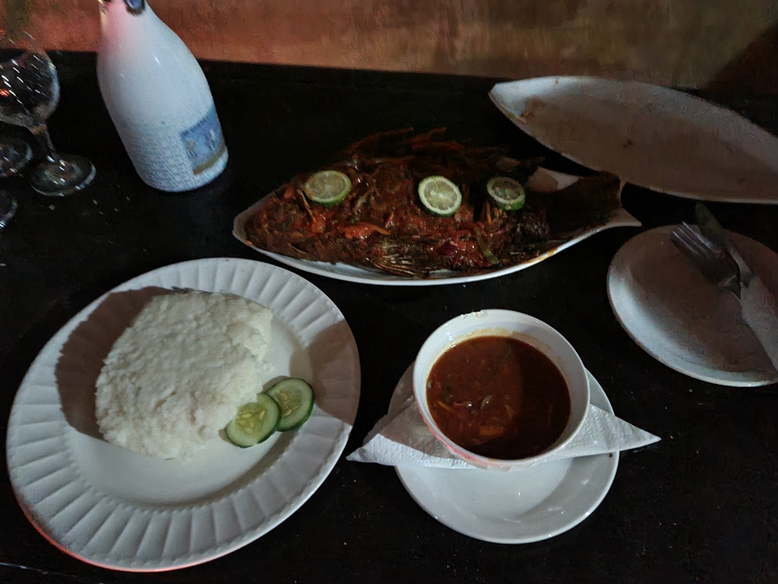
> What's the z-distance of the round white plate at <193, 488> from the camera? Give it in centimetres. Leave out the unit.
53.5
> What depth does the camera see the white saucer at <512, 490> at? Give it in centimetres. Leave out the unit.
51.5
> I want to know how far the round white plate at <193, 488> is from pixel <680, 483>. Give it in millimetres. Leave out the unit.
355
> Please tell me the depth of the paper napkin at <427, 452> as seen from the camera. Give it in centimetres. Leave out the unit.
51.4
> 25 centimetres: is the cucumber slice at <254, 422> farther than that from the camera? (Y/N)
Y
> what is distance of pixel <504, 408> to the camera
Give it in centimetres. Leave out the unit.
51.6
